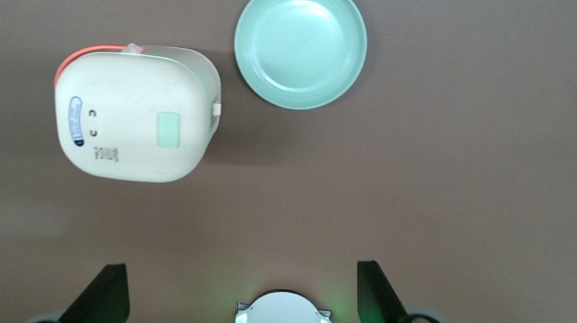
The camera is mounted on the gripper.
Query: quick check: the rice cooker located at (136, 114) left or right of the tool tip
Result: Left.
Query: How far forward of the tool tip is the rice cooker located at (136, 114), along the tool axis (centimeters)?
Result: 31.4 cm.
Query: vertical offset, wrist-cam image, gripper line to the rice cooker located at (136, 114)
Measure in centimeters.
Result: Up 2.6 cm.
